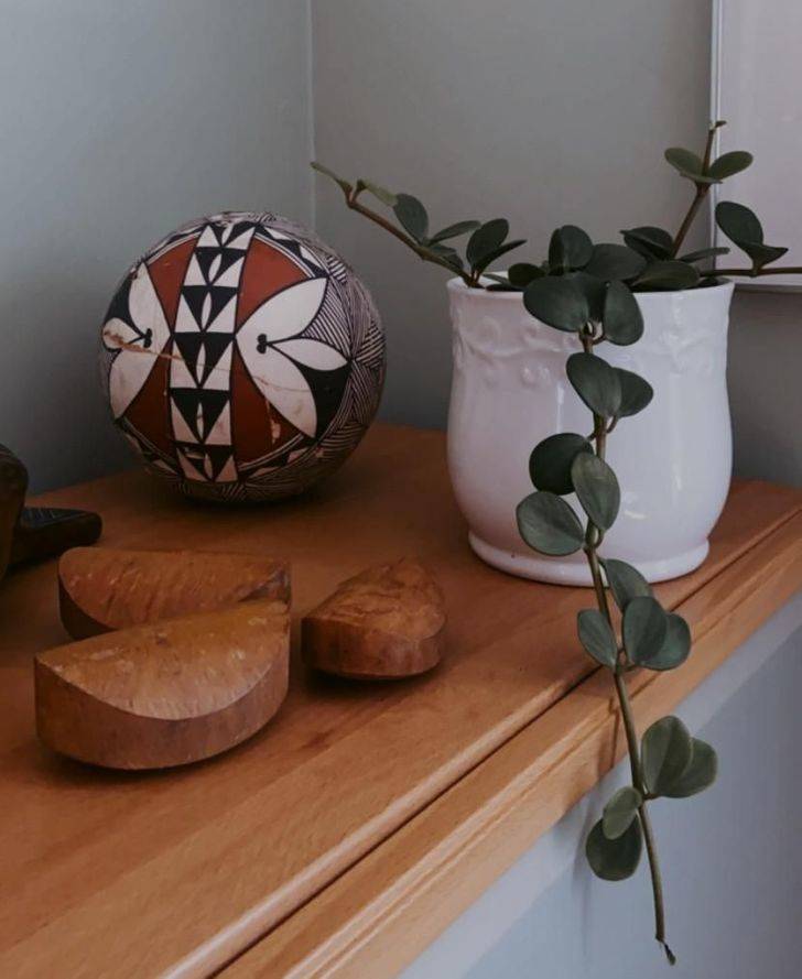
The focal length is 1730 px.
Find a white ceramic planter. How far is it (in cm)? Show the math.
Pixel: (638, 448)
Edges: (451, 402), (730, 455)
Size in the image = sqrt((730 - 451)**2 + (455 - 402)**2) = 284 px
Real size ~ 13.6 cm
Depth = focal length * real size / size in the image = 1730 * 13.6 / 284 = 82.8 cm
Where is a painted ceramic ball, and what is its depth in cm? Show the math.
Pixel: (244, 358)
Edges: (221, 215), (263, 499)
Size in the image = sqrt((263 - 221)**2 + (499 - 215)**2) = 287 px
Real size ~ 15.2 cm
Depth = focal length * real size / size in the image = 1730 * 15.2 / 287 = 91.6 cm
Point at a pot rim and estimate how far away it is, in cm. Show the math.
Pixel: (516, 295)
Edges: (450, 291), (734, 286)
Size in the image = sqrt((734 - 450)**2 + (291 - 286)**2) = 284 px
Real size ~ 13.9 cm
Depth = focal length * real size / size in the image = 1730 * 13.9 / 284 = 84.7 cm
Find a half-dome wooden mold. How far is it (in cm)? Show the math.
Pixel: (164, 687)
Edges: (36, 722), (288, 654)
Size in the image = sqrt((288 - 36)**2 + (722 - 654)**2) = 261 px
Real size ~ 10.2 cm
Depth = focal length * real size / size in the image = 1730 * 10.2 / 261 = 67.6 cm
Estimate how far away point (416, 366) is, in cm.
120.5
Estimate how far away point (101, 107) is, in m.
1.062
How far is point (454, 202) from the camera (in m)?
1.153
